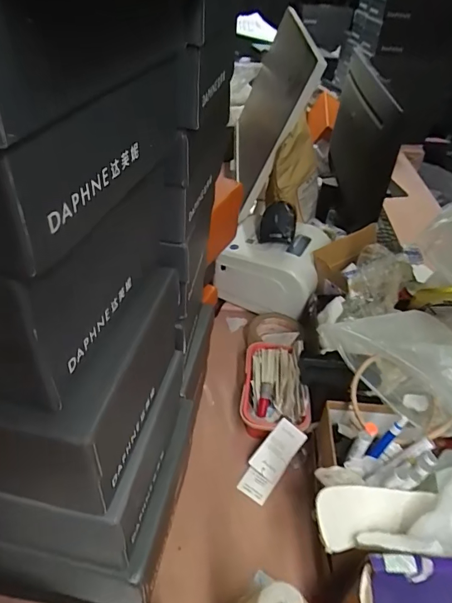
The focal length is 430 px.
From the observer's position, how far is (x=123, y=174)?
21.8cm

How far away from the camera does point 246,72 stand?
4.505 feet

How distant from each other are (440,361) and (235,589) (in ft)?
1.173

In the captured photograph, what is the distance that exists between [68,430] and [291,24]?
1.237m

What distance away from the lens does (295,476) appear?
2.018ft

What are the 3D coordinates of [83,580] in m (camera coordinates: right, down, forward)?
(-0.124, 0.241, 0.374)

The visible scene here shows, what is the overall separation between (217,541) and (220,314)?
44.9 centimetres

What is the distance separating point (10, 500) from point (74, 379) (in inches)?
5.02

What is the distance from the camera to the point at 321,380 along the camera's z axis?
0.592 m

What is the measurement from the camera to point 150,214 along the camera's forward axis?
13.54 inches

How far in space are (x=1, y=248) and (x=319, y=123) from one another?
1677 mm

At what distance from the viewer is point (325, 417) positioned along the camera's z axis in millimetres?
588

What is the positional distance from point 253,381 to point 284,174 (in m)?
0.436

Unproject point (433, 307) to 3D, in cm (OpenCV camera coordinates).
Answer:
(32.5, 1.0, 67.6)

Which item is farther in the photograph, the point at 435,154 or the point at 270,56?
the point at 435,154

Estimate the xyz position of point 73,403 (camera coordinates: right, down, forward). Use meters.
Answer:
(-0.083, 0.056, 0.237)

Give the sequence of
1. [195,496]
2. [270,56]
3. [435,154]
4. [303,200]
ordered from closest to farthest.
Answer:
[195,496] < [303,200] < [270,56] < [435,154]

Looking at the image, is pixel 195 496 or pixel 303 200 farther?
pixel 303 200

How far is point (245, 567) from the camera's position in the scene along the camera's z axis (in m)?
0.512

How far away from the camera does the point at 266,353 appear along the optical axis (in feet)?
2.387

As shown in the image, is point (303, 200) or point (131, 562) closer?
point (131, 562)

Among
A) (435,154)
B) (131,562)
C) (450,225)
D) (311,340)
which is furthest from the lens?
(435,154)

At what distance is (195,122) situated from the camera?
0.310m
